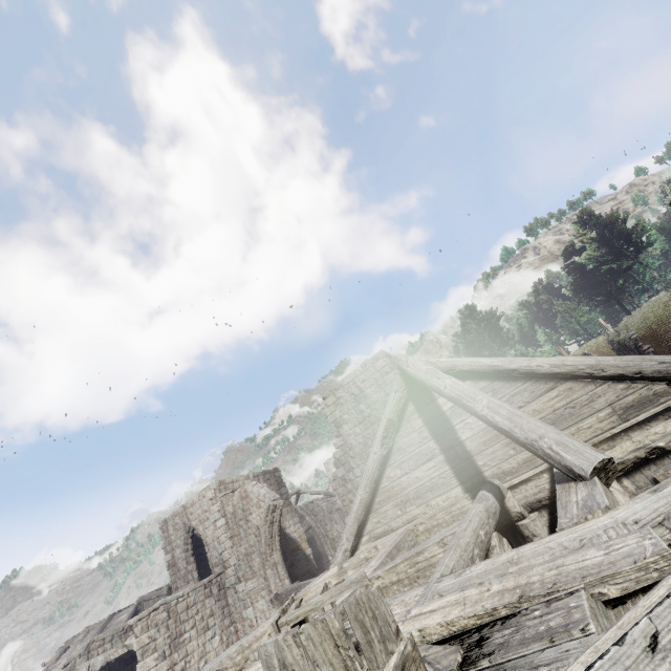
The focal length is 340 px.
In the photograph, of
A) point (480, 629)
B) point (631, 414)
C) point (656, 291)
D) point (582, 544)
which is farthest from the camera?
point (656, 291)

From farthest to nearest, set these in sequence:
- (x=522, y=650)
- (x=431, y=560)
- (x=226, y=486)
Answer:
1. (x=226, y=486)
2. (x=431, y=560)
3. (x=522, y=650)

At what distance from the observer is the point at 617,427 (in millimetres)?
6098

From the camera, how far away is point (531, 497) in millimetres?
6691

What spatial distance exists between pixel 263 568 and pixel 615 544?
2025 centimetres

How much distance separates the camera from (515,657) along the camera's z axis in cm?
161

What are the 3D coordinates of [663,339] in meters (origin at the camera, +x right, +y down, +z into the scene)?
(18.62, 0.21, 19.06)

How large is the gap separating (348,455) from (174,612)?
11.0m

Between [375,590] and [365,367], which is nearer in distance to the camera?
[375,590]

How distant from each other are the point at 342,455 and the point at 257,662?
12.9m

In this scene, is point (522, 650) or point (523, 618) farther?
point (523, 618)

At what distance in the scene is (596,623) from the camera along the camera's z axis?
1.55 metres

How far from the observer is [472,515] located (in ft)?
16.4

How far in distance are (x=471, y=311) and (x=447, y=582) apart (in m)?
59.5

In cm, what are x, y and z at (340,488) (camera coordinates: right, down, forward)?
(23, 757, 1664)

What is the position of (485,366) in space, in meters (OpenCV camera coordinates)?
(3.25, 0.67, 7.26)

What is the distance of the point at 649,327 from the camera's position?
19594 mm

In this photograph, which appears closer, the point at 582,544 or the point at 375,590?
the point at 375,590

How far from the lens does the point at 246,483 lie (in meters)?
22.1

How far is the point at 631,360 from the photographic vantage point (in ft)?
19.8

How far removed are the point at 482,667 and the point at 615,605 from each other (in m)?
0.82

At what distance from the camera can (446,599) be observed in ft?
8.00

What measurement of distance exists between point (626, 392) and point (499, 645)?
621 centimetres
